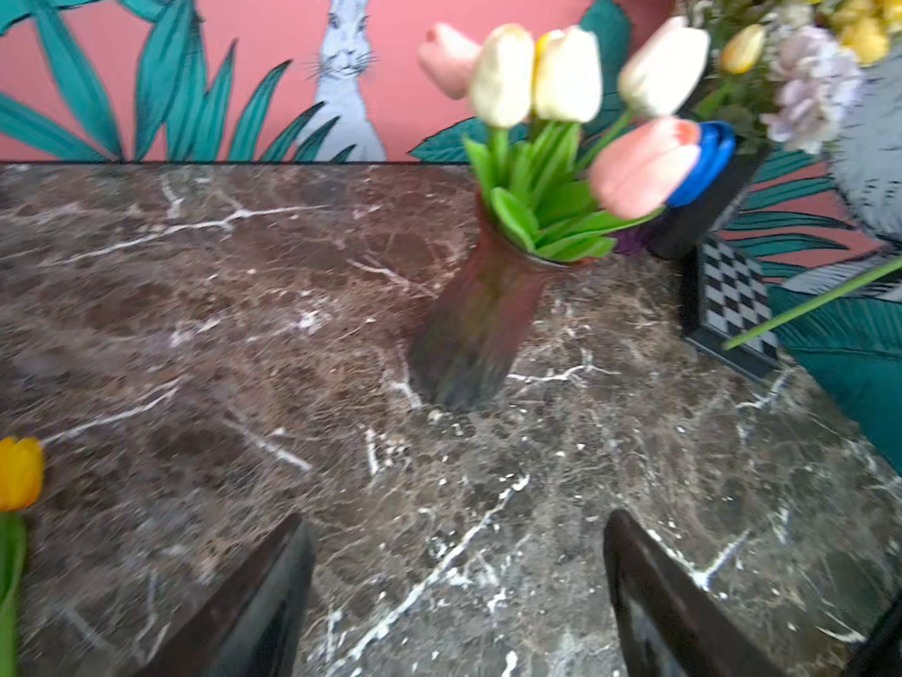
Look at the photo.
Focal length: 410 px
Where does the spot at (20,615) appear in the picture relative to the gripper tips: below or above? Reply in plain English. In the picture, the spot at (20,615) is below the gripper tips.
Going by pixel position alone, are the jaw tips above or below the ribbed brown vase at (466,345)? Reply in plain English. In the picture, the jaw tips are below the ribbed brown vase at (466,345).
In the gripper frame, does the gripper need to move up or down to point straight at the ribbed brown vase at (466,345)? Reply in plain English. It's down in the gripper's frame.
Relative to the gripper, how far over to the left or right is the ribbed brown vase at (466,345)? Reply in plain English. Looks like 0.010 m right.
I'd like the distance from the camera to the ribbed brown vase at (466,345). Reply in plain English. I'd estimate 0.347 m.
